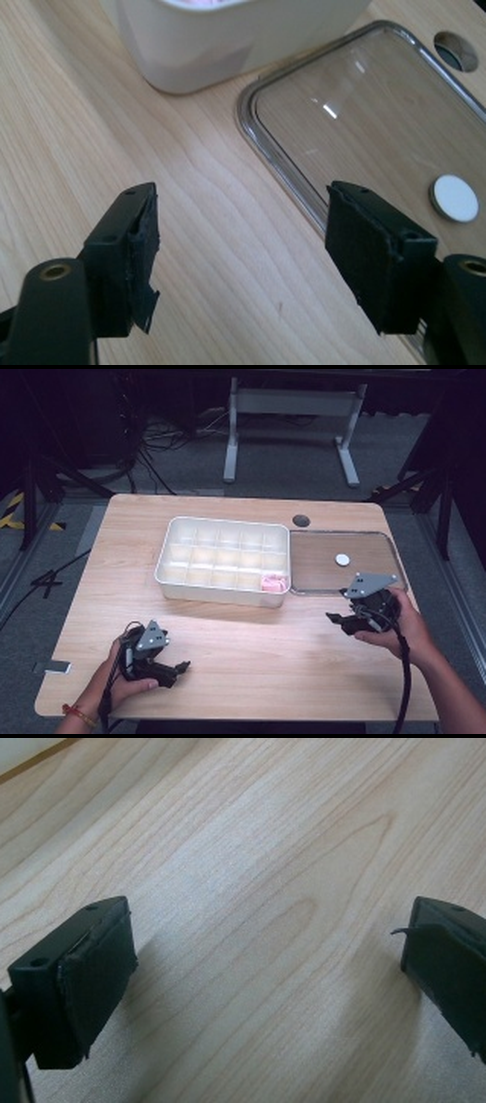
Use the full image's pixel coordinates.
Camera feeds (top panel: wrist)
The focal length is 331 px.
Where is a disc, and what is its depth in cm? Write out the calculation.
Position in the image: (454, 199)
Edge pixels: (435, 180), (473, 218)
Span in pixels = sqrt((473 - 435)^2 + (218 - 180)^2) = 54 px
True span: about 3.8 cm
Depth = focal length * true span / span in pixels = 331 * 3.8 / 54 = 23.3 cm
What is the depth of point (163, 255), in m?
0.182
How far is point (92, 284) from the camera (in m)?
0.070
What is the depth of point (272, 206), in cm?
20.7
